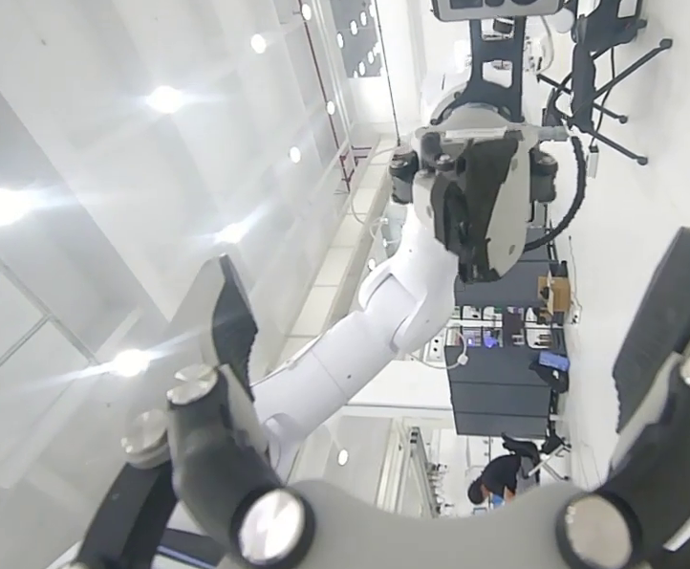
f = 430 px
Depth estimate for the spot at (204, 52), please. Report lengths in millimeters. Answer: 4973 mm.
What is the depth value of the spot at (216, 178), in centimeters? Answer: 529.4 cm.
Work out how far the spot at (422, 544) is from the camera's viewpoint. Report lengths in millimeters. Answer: 61 mm.
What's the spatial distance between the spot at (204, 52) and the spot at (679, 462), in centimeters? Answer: 582.8 cm.
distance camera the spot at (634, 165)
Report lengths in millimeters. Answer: 2279 mm.
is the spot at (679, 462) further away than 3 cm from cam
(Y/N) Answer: Y.
